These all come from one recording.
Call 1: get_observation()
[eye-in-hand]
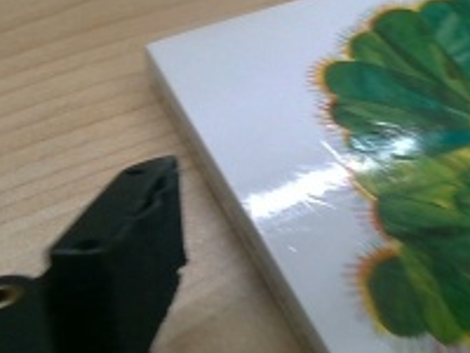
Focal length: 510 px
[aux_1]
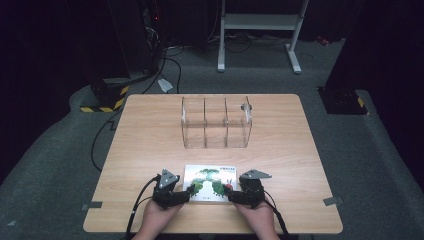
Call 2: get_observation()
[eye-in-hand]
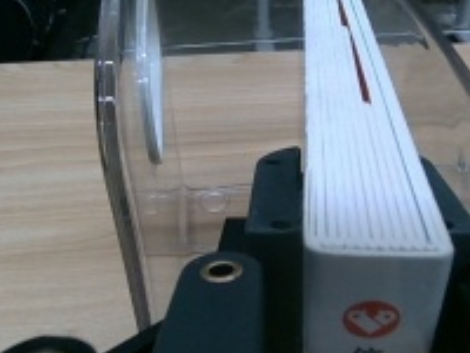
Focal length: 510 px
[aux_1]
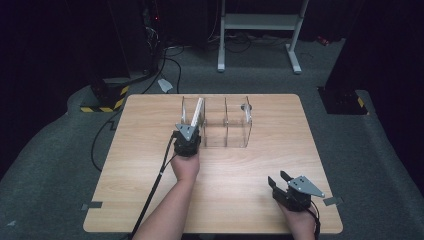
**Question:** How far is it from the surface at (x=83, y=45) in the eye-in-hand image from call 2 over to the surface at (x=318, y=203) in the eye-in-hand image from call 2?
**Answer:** 177 cm

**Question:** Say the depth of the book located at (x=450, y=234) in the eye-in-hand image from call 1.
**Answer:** 12 cm

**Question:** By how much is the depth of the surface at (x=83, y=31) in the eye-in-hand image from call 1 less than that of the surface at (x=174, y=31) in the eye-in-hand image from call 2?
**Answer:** 4 cm

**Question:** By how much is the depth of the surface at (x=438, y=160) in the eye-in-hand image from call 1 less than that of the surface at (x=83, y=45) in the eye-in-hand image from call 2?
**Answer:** 159 cm

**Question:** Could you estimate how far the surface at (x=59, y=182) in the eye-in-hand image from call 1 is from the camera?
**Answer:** 14 cm

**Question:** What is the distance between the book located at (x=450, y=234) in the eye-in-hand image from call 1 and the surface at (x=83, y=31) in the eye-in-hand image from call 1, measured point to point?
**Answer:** 13 cm

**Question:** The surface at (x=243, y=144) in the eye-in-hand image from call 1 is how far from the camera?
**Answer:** 13 cm

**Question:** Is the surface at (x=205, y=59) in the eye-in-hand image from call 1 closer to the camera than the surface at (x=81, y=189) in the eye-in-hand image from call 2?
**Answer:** yes

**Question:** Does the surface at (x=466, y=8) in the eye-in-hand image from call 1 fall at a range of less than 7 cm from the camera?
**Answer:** no

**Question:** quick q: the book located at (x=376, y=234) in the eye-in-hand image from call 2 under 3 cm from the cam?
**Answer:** no

